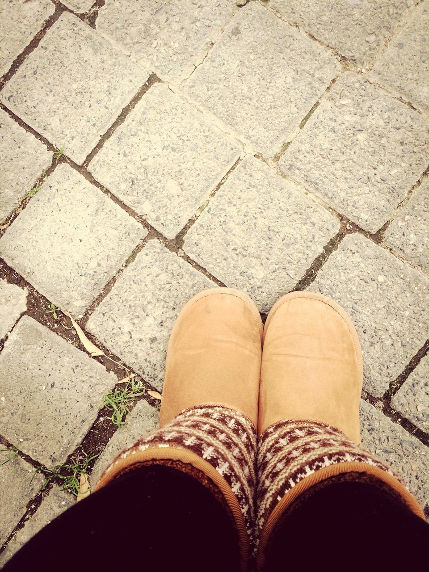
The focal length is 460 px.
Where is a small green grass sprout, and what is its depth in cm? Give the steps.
Pixel: (122, 400)
Endpoints: (110, 418), (138, 381)
Apparent size = sqrt((138 - 110)**2 + (418 - 381)**2) = 46 px
True size ~ 5.6 cm
Depth = focal length * true size / apparent size = 460 * 5.6 / 46 = 56.0 cm
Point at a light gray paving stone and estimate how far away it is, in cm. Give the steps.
Pixel: (259, 233)
Endpoints: (183, 246), (337, 220)
Apparent size = sqrt((337 - 183)**2 + (246 - 220)**2) = 156 px
True size ~ 19.2 cm
Depth = focal length * true size / apparent size = 460 * 19.2 / 156 = 56.6 cm
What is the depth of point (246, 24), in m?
0.575
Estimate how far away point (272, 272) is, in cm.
57.1
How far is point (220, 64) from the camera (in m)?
0.577
